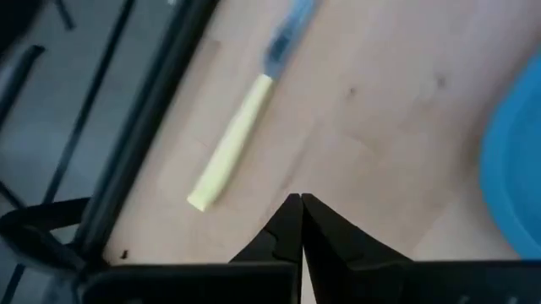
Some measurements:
Query: I need the approach-axis distance from the fingertips to the blade seen at (284, 43).
Result: 108 millimeters
Query: I need the approach-axis distance from the fingertips to the yellow-handled knife seen at (213, 181).
Result: 93 millimeters
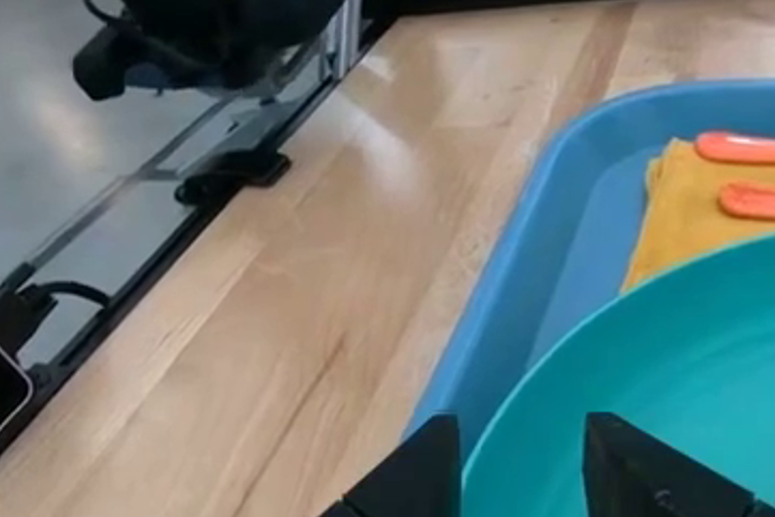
Query: I need the approach-axis distance from the fingertips to the fork seen at (722, 146).
Result: 208 millimeters
Query: I need the approach-axis distance from the fingertips to the tray seen at (561, 254).
Result: 174 millimeters
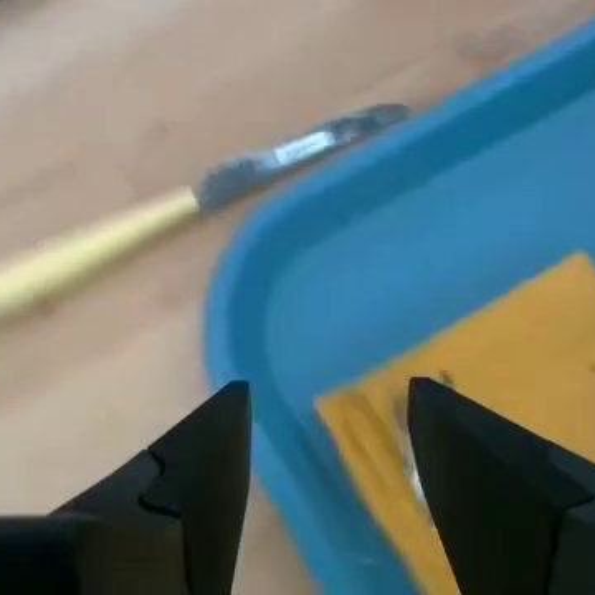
Query: I need the approach-axis distance from the fingertips to the tray seen at (577, 156).
Result: 139 millimeters
Query: I need the approach-axis distance from the fingertips to the yellow-orange napkin seen at (559, 357).
Result: 76 millimeters
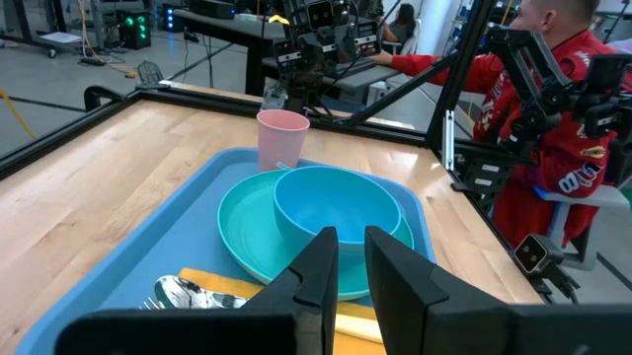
Query: I need the approach-axis distance from the fingertips to the blue bowl seen at (326, 196).
Result: 315 millimeters
Query: I need the approach-axis distance from the fingertips to the tray seen at (174, 242).
Result: 244 millimeters
